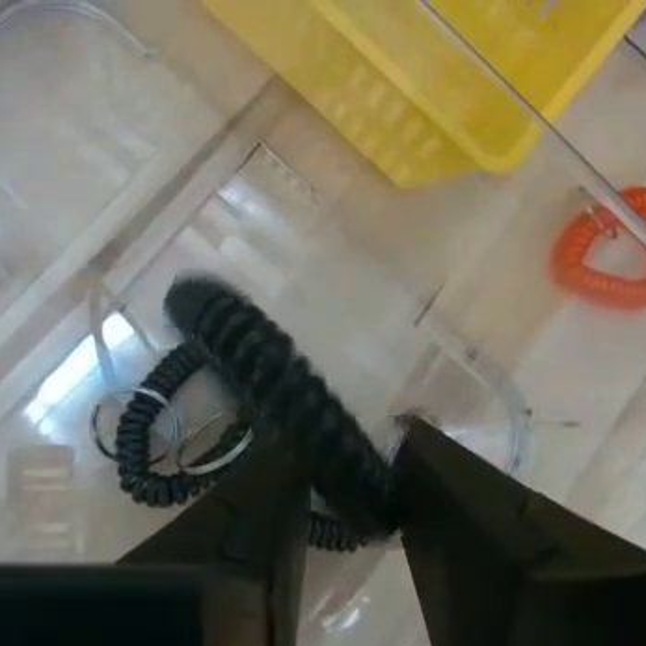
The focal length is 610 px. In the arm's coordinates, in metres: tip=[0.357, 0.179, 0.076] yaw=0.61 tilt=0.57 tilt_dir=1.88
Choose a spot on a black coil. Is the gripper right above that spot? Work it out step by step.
Black coil: pixel (157, 490)
Where the gripper would land: (283, 452)
Error right in the image ≈ -0.038 m
Error up in the image ≈ -0.010 m
Image right, in the arm's axes = (cos(yaw), sin(yaw)) = (cos(0.61), sin(0.61)) = (0.820, 0.573)
Image up, in the arm's axes = (-sin(yaw), cos(yaw)) = (-0.573, 0.820)
Move = error right × image right + error up × image up = -0.038 × (0.820, 0.573) + (-0.010) × (-0.573, 0.820) = (-0.025, -0.030) m
New position = tip + move = (0.357, 0.179) + (-0.025, -0.030) = (0.332, 0.149) m
Length of the move = √((-0.025)² + (-0.030)²) = 0.039 m
Lined up (within 0.02 m)? 0.039 ≥ 0.02, so no
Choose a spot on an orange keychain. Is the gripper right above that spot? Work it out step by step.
Orange keychain: pixel (607, 289)
Where the gripper would land: (283, 452)
Error right in the image ≈ 0.121 m
Error up in the image ≈ 0.059 m
Image right, in the arm's axes = (cos(yaw), sin(yaw)) = (cos(0.61), sin(0.61)) = (0.820, 0.573)
Image up, in the arm's axes = (-sin(yaw), cos(yaw)) = (-0.573, 0.820)
Move = error right × image right + error up × image up = 0.121 × (0.820, 0.573) + 0.059 × (-0.573, 0.820) = (0.065, 0.118) m
New position = tip + move = (0.357, 0.179) + (0.065, 0.118) = (0.422, 0.297) m
Length of the move = √(0.065² + 0.118²) = 0.135 m
Lined up (within 0.02 m)? 0.135 ≥ 0.02, so no
